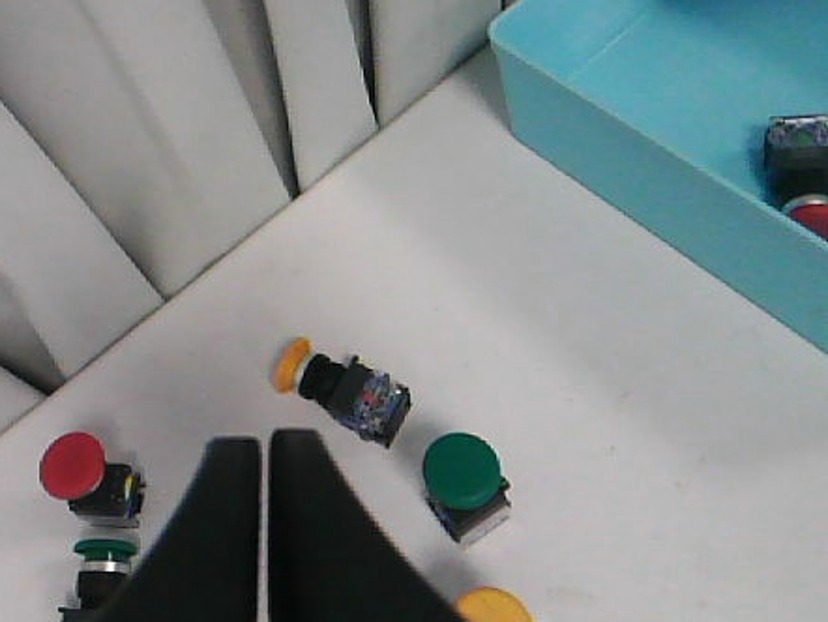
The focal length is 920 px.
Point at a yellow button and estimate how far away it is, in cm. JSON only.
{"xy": [489, 609], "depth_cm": 42.4}
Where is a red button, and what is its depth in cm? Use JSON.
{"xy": [73, 459], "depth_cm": 52.0}
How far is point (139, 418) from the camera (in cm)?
61.0
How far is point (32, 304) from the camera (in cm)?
54.6
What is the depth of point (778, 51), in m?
0.624
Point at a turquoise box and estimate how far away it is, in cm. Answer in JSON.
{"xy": [727, 10], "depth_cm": 65.1}
